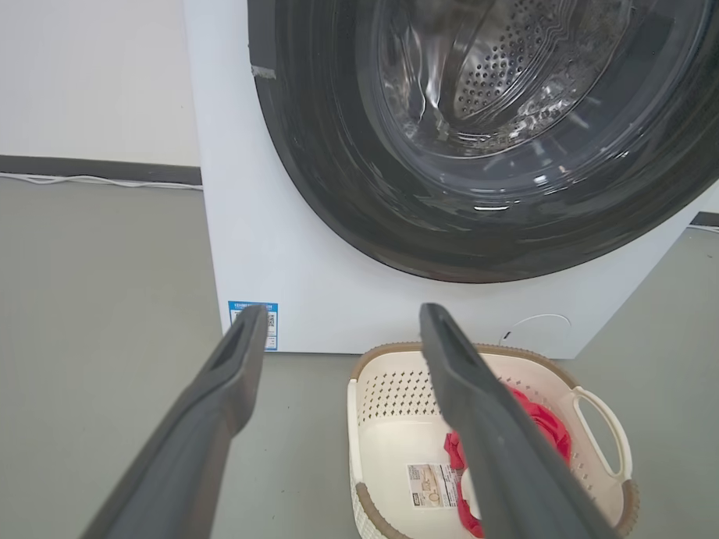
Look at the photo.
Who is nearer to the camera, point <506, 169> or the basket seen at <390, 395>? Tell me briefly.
Point <506, 169>.
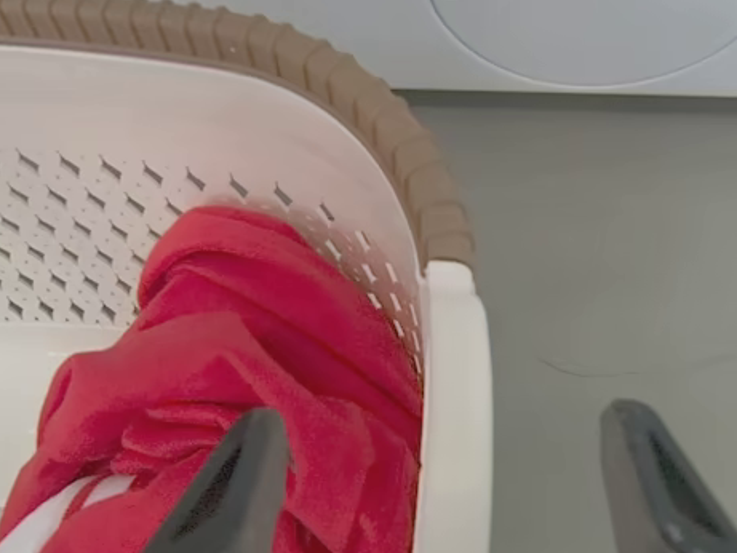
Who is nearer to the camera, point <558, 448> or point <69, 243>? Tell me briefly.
Point <69, 243>.
